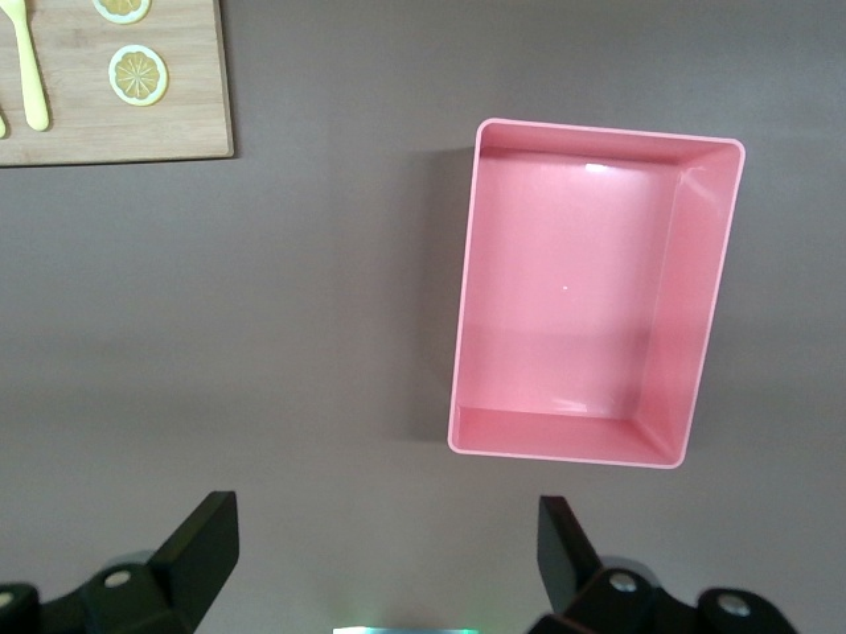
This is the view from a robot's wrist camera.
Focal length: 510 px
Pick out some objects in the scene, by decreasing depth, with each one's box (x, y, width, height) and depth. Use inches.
pink plastic bin: [448, 119, 296, 349], 22.6 in
yellow plastic utensil: [0, 0, 49, 131], 20.8 in
lemon slice: [108, 45, 60, 61], 20.6 in
wooden cutting board: [0, 0, 233, 165], 20.4 in

